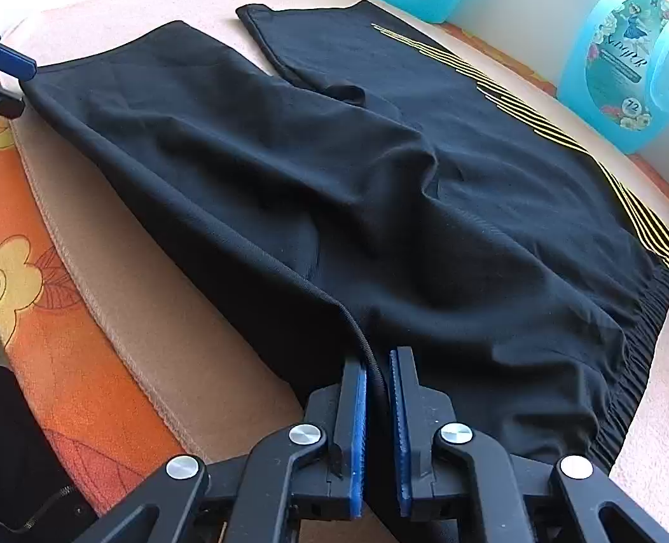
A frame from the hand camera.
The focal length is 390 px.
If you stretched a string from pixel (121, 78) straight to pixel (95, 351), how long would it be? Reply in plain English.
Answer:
About 21.3 centimeters.
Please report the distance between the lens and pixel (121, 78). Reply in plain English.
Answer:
Around 24.1 centimeters.
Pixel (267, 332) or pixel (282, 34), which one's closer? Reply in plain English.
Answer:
Looks like pixel (267, 332).
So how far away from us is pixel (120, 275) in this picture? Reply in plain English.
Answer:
Depth: 16.4 centimeters.
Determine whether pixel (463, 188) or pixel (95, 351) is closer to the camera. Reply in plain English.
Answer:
Pixel (95, 351) is closest.
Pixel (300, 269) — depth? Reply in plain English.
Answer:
Pixel (300, 269) sits about 17.4 centimeters away.
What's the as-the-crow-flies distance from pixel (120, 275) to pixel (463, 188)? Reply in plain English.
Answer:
Estimated: 20.6 centimeters.
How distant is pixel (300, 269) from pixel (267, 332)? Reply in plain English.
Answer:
~3.6 centimeters
